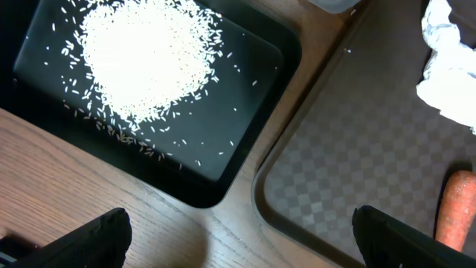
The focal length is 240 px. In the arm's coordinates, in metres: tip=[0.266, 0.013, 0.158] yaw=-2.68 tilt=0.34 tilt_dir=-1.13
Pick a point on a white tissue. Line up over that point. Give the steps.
White tissue: at (447, 88)
Where the gripper would land: (237, 148)
Error right in the picture: about 0.213 m
Error up in the picture: about 0.065 m
Picture right, in the arm's axes = (cos(yaw), sin(yaw)) = (cos(-2.68), sin(-2.68)) = (-0.895, -0.445)
Picture up, in the arm's axes = (-sin(yaw), cos(yaw)) = (0.445, -0.895)
Move = error right * picture right + error up * picture up = 0.213 * (-0.895, -0.445) + 0.065 * (0.445, -0.895) = (-0.162, -0.153) m
Goal = tip + move = (0.266, 0.013) + (-0.162, -0.153) = (0.104, -0.140) m
Distance to move = sqrt((-0.162)^2 + (-0.153)^2) = 0.223 m
Lined up before moving (within 0.02 m)? 0.223 >= 0.02, so no
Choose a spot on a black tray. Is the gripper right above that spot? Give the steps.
Black tray: at (263, 45)
Where the gripper would land: (237, 148)
Error right in the picture: about 0.026 m
Error up in the picture: about 0.108 m
Picture right, in the arm's axes = (cos(yaw), sin(yaw)) = (cos(-2.68), sin(-2.68)) = (-0.895, -0.445)
Picture up, in the arm's axes = (-sin(yaw), cos(yaw)) = (0.445, -0.895)
Move = error right * picture right + error up * picture up = 0.026 * (-0.895, -0.445) + 0.108 * (0.445, -0.895) = (0.025, -0.108) m
Goal = tip + move = (0.266, 0.013) + (0.025, -0.108) = (0.291, -0.095) m
Distance to move = sqrt(0.025^2 + (-0.108)^2) = 0.111 m
Lined up (within 0.02 m)? 0.111 >= 0.02, so no
